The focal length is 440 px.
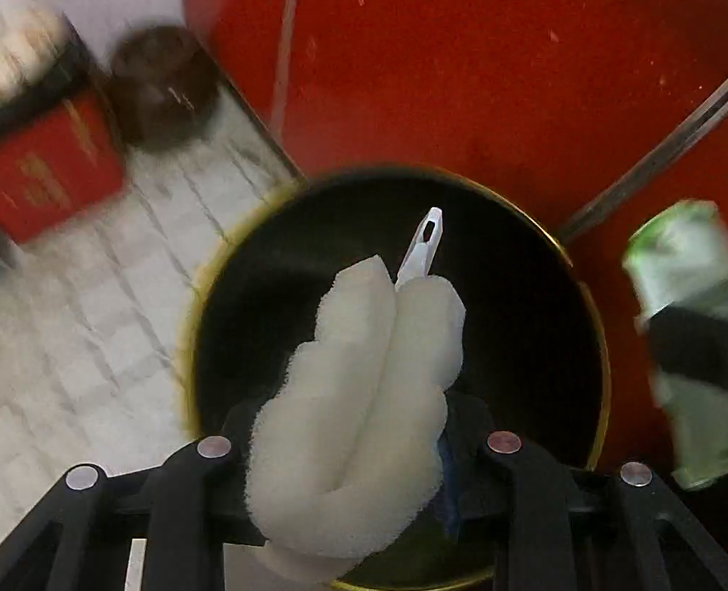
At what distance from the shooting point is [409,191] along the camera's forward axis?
10.38 inches

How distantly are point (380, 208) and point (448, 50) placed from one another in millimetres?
148

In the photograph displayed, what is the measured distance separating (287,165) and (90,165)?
372 mm

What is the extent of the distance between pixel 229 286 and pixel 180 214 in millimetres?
584

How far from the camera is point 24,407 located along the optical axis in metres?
0.55

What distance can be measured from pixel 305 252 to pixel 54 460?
60.5 cm

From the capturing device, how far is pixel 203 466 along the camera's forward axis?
0.07 m

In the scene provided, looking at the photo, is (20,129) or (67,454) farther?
(67,454)

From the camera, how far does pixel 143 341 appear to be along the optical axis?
64.3 cm

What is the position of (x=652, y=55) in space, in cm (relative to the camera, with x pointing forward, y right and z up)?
(18.0, 16.4, 12.9)

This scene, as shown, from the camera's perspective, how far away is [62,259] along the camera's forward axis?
646mm

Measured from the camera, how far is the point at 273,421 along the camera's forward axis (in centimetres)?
7.6

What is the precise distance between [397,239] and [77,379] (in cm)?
59.3

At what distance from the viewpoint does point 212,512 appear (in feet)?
0.22

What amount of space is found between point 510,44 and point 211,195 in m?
0.63

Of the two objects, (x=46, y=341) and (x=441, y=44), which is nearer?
(x=441, y=44)

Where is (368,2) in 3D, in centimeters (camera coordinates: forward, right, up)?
(32.8, 0.6, 25.8)

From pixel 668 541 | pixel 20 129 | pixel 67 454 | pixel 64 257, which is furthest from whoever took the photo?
pixel 64 257

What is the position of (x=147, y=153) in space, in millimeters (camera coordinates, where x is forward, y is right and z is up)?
(724, -406, 260)

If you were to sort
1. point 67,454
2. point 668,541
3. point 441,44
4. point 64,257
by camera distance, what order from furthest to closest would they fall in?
1. point 64,257
2. point 67,454
3. point 441,44
4. point 668,541

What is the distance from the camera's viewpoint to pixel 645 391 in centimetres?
31.9

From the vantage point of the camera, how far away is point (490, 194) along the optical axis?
25.8cm
